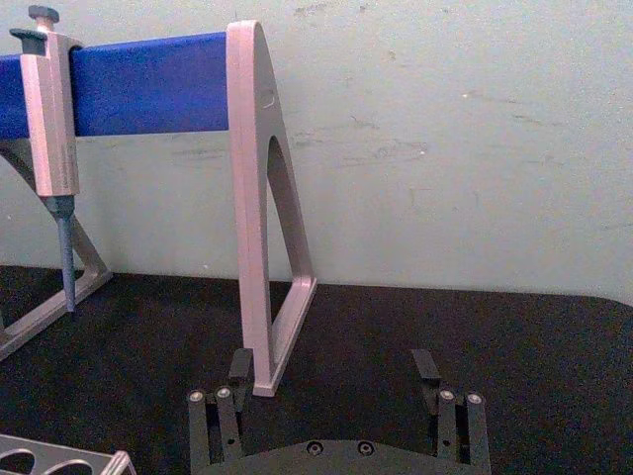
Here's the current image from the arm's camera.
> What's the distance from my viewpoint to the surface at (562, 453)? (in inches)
The depth is 10.0 inches.
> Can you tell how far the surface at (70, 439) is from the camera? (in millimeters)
Maybe 295 millimeters.
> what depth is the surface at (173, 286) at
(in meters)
I'd say 0.487 meters.
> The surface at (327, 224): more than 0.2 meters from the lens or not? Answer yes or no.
Yes
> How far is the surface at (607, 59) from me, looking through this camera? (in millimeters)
It's roughly 325 millimeters from the lens.
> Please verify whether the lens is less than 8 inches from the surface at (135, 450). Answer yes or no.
No
